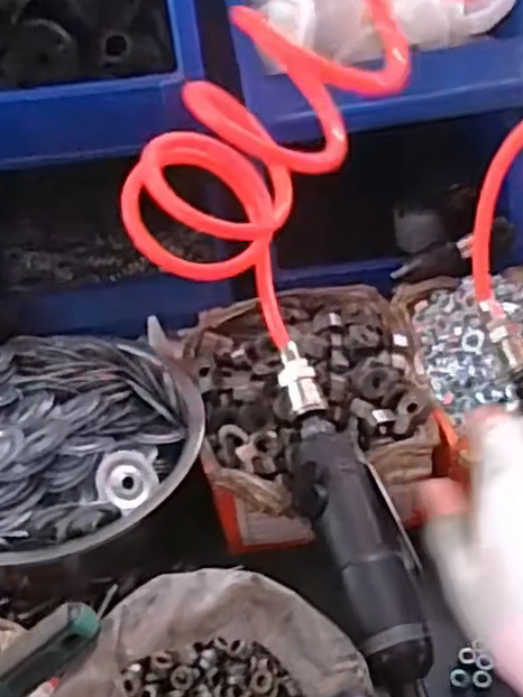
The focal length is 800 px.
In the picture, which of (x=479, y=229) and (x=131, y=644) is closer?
(x=131, y=644)

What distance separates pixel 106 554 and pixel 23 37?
324 millimetres

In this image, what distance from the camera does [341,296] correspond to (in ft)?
1.858

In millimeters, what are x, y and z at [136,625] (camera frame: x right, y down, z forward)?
(-57, 125, 350)

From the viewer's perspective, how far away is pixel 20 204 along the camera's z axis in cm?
76.5

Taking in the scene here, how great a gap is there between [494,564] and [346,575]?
0.311 ft

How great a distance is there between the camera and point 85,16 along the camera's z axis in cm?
56.4

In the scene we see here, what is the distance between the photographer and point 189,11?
1.778 ft

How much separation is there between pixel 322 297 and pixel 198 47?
0.555 feet

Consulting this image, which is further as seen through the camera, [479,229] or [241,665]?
[479,229]

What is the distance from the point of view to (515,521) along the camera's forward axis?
32.9 centimetres

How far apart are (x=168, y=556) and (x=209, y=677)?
0.124m

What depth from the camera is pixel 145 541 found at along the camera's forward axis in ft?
1.621

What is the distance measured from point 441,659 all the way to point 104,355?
11.16 inches

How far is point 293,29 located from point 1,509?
33.2 cm

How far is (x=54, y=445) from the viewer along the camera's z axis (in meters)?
0.453

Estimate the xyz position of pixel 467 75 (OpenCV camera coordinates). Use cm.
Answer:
(13.4, -17.1, 54.8)

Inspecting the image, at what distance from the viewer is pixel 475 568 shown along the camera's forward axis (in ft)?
1.092

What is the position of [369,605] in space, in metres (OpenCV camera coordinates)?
(0.054, 0.130, 0.386)

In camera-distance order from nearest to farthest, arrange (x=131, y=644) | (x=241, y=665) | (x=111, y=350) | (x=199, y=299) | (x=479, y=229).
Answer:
(x=131, y=644) < (x=241, y=665) < (x=479, y=229) < (x=111, y=350) < (x=199, y=299)

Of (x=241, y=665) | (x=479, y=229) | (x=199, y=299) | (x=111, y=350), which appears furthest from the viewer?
(x=199, y=299)

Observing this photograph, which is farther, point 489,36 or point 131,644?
point 489,36

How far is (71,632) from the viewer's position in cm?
33.3
